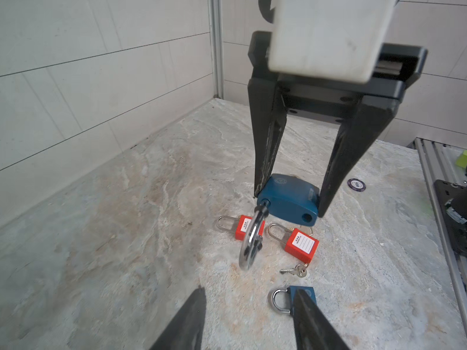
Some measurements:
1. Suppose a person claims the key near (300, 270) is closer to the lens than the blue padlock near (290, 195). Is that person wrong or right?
wrong
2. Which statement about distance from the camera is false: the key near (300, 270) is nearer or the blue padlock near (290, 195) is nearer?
the key is nearer
